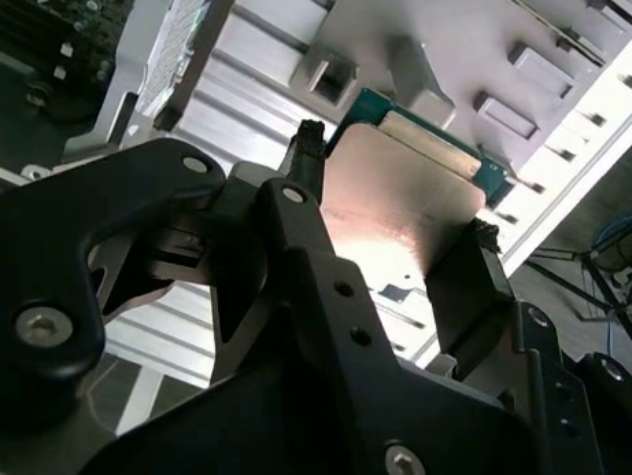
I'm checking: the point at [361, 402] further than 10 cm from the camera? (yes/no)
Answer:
No.
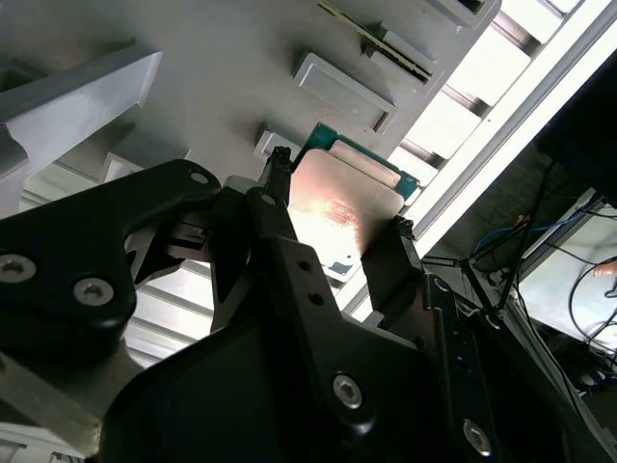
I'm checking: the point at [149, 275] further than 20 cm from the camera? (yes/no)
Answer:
No.
